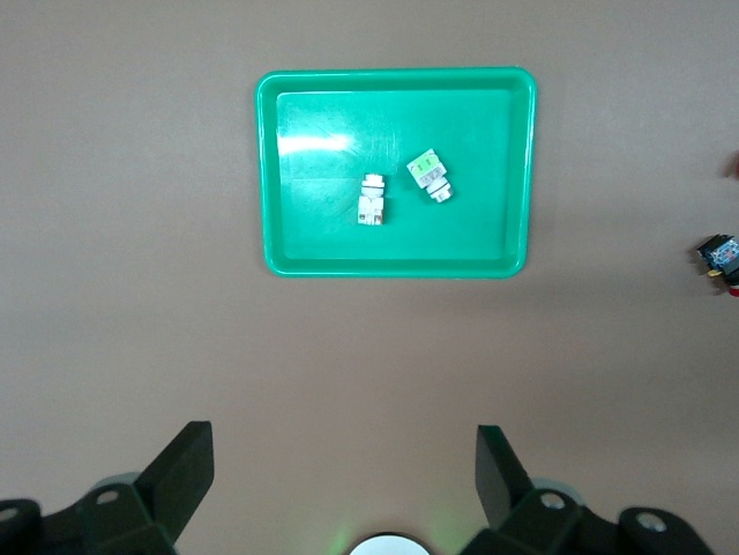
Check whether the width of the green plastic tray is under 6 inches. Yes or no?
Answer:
no
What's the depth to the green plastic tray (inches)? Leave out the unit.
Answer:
22.3
